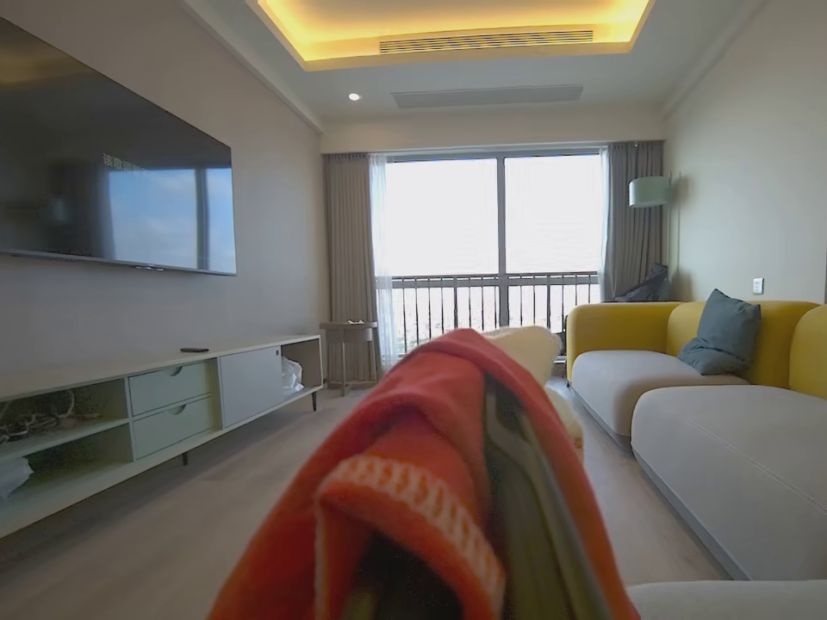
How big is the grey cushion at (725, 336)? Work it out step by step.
True span ≈ 33.3 cm
Edges: (706, 374), (744, 302)
Apparent span = √((744 - 706)² + (374 - 302)²) = 81 px
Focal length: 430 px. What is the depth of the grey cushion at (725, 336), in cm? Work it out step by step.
Distance = focal length × true span / apparent span = 430 × 33.3 / 81 = 176.8 cm
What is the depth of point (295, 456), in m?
1.911
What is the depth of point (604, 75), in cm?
301.3
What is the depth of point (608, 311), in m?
2.771
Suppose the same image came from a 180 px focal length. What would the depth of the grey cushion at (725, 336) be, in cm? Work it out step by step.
Distance = focal length × true span / apparent span = 180 × 33.3 / 81 = 74.0 cm
